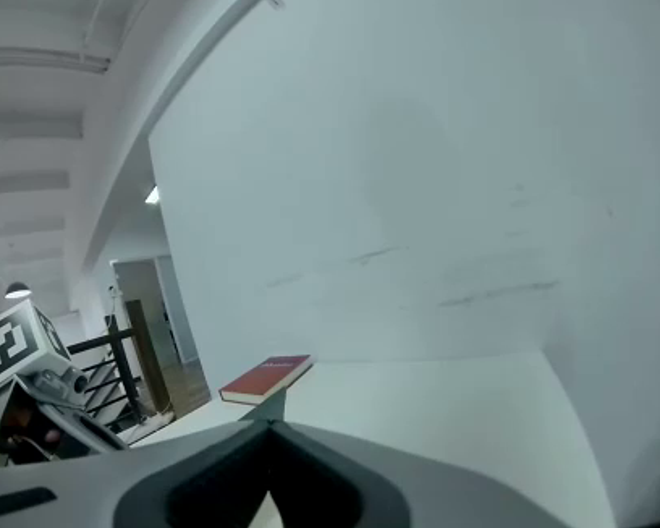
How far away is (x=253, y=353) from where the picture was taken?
866 millimetres

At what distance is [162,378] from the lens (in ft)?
5.656

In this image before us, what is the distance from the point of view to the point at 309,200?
704 millimetres

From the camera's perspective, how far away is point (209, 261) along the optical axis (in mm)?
943

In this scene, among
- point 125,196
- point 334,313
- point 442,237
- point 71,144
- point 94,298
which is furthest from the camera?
point 94,298

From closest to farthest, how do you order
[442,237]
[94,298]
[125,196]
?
[442,237]
[125,196]
[94,298]

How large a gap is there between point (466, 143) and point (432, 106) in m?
0.115

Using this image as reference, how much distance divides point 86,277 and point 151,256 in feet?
3.914

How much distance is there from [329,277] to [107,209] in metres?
2.151

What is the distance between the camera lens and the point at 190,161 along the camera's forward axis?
952 millimetres

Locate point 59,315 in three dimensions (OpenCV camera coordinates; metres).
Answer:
(-5.042, 0.757, 2.788)

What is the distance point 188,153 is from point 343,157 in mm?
753

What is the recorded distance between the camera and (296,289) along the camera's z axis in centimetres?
75.0

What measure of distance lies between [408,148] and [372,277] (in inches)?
12.63

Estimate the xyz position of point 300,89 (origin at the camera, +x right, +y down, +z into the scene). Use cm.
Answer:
(-6.5, -52.6, 68.2)

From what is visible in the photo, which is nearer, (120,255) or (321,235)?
(321,235)

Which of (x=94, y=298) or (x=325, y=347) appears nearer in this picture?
(x=325, y=347)

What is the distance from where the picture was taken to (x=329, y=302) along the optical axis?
2.298 feet

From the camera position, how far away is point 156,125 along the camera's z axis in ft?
3.565

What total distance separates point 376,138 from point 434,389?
576mm

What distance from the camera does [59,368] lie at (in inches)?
4.54

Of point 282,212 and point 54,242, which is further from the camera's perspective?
point 54,242

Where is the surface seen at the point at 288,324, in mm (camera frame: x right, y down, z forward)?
(-131, 197, 772)
